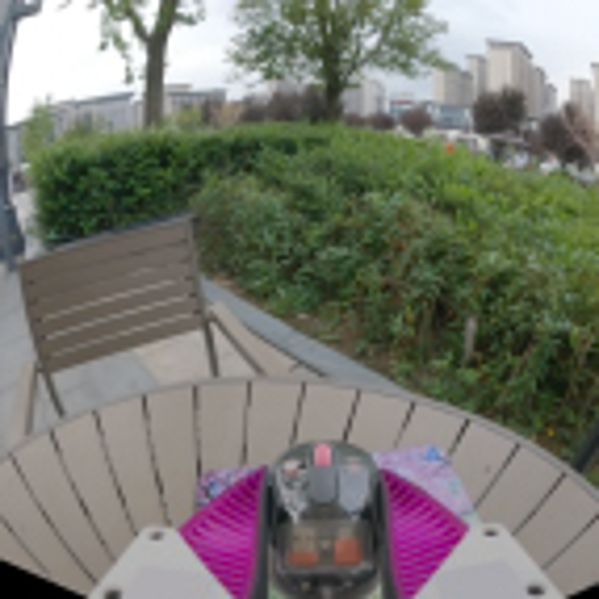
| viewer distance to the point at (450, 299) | 161.9 cm |
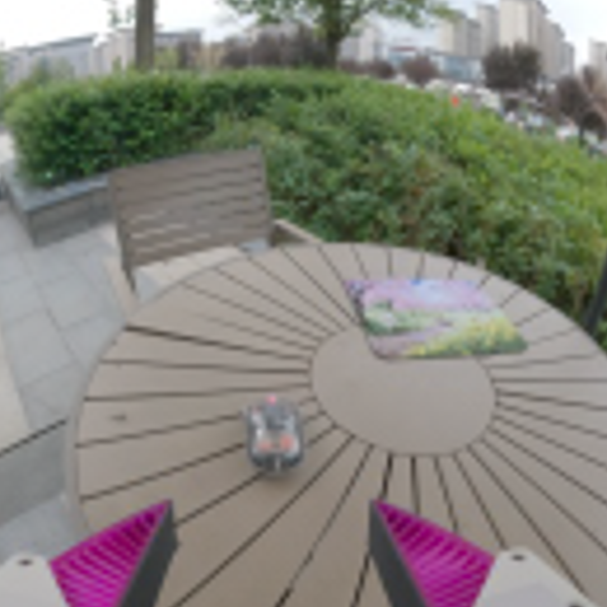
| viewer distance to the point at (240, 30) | 523.9 cm |
